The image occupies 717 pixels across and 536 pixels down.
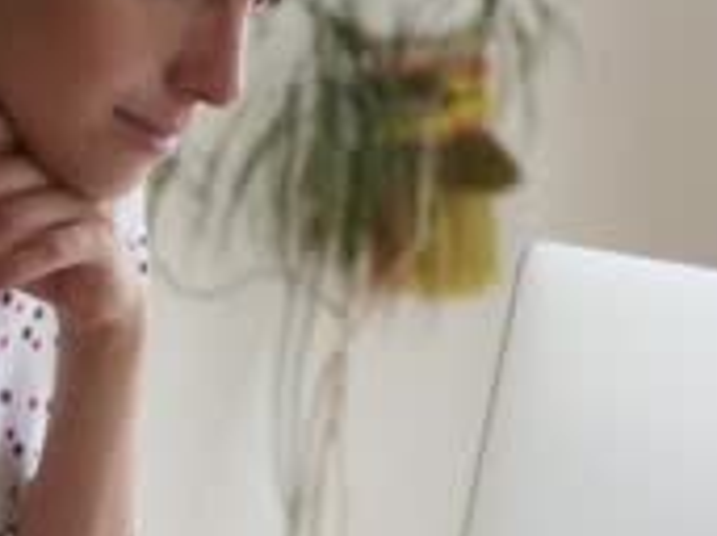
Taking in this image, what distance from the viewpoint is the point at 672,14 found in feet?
13.4

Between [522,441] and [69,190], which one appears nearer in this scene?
[522,441]

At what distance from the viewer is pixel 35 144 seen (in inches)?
58.8

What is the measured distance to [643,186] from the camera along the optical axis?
4062 millimetres

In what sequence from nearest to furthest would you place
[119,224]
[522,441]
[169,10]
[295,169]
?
[522,441], [169,10], [119,224], [295,169]

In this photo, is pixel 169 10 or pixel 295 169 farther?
pixel 295 169

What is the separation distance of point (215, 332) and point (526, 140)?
51 centimetres

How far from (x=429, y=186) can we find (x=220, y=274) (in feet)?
1.00

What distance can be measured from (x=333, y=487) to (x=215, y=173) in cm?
45

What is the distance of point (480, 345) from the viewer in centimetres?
399

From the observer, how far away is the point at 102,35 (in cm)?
146

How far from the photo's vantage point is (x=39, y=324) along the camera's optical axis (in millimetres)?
1626

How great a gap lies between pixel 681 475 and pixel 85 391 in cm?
37

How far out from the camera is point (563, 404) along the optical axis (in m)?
1.20

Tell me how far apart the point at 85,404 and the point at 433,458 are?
2439 millimetres

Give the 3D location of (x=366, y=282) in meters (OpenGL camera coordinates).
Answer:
(0.01, -0.02, -3.91)

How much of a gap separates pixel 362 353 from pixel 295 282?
0.45 feet

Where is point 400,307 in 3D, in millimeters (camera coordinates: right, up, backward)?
(56, -54, -3958)

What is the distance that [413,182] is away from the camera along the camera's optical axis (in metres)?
3.90

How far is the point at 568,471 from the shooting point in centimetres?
121

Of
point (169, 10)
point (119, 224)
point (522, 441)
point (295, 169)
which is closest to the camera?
point (522, 441)

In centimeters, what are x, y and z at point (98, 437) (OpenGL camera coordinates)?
(-14, -9, -154)

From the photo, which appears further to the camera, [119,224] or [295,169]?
[295,169]
